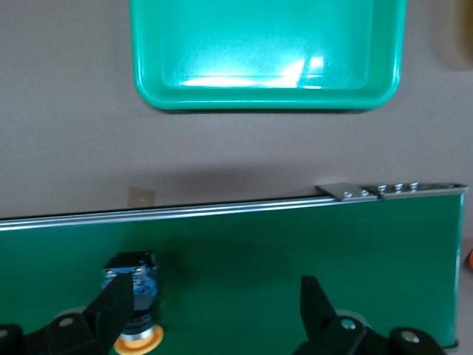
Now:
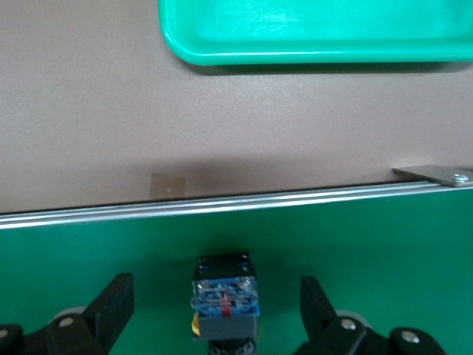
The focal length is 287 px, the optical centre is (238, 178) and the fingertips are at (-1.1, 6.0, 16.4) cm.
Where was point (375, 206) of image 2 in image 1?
[292, 215]
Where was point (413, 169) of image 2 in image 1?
[327, 186]
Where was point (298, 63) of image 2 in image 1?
[241, 106]
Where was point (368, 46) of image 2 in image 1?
[290, 97]
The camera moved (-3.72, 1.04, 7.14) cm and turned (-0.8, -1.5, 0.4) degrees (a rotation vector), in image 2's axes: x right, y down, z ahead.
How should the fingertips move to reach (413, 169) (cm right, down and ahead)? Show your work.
Match in image 1: (327, 186)
Lens distortion: small
Without the rotation = (327, 186) rotated by (0.8, 1.5, -0.4) degrees = (335, 181)
Disparity in x = 335 - 413 = -78 px
Pixels from centre = 335 - 238 = 97 px
Depth = (focal length * move right - pixels from centre * move ahead) / disparity = (287 * (-3.72) - 97 * 7.14) / (-78) = (-1067.64 - 692.58) / (-78) = -1760.22 / (-78) = 22.6 cm
Right of the camera = (x - centre x) * depth / focal length = (413 - 238) * 22.6 / 287 = 13.8 cm
Down from the camera = (y - centre y) * depth / focal length = (169 - 178) * 22.6 / 287 = -0.7 cm
Offset = (right, down, depth) - fingertips = (13.8, -0.7, 22.6) - (-1.1, 6.0, 16.4) = (14.9, -6.7, 6.2) cm
Is that point where the fingertips would close? no
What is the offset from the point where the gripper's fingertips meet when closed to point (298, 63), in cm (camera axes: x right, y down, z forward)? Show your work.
Match in image 1: (241, 106)
Lens distortion: small
Without the rotation = (241, 106) rotated by (0.8, 1.5, -0.4) degrees = (248, 102)
Disparity in x = 248 - 298 = -50 px
Pixels from centre = 248 - 238 = 10 px
Depth = (focal length * move right - pixels from centre * move ahead) / disparity = (287 * (-3.72) - 10 * 7.14) / (-50) = (-1067.64 - 71.4) / (-50) = -1139.04 / (-50) = 22.8 cm
Right of the camera = (x - centre x) * depth / focal length = (298 - 238) * 22.8 / 287 = 4.8 cm
Down from the camera = (y - centre y) * depth / focal length = (63 - 178) * 22.8 / 287 = -9.1 cm
Offset = (right, down, depth) - fingertips = (4.8, -9.1, 22.8) - (-1.1, 6.0, 16.4) = (5.9, -15.1, 6.4) cm
Is that point where the fingertips would close? no
